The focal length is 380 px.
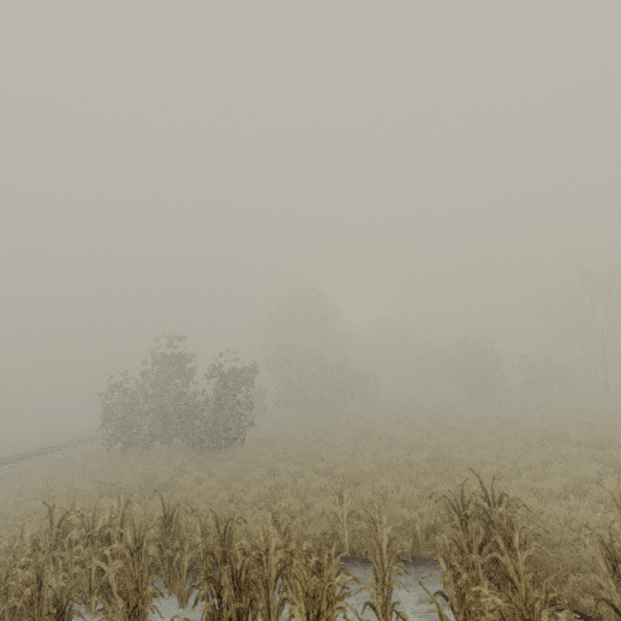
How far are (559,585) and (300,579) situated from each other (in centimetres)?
461

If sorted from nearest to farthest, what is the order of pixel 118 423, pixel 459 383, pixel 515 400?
1. pixel 118 423
2. pixel 515 400
3. pixel 459 383

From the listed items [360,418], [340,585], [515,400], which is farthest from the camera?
[515,400]

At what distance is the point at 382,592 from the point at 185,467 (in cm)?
1425

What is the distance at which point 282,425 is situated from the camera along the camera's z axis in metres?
31.3

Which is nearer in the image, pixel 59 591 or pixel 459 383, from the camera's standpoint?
pixel 59 591

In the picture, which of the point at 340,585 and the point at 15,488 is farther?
the point at 15,488

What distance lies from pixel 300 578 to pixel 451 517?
351 centimetres

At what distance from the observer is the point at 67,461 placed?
2270cm

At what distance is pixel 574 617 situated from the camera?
5917 millimetres

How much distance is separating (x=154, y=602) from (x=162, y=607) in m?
0.29

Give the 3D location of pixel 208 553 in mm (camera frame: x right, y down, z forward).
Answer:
(-1910, 4530, 7111)

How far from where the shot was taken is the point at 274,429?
30122 millimetres

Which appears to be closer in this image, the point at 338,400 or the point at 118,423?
the point at 118,423

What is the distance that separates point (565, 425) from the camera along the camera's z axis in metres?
19.1

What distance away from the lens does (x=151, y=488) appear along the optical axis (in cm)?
1364

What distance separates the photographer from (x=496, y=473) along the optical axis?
1246 cm

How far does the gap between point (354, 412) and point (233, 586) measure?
1265 inches
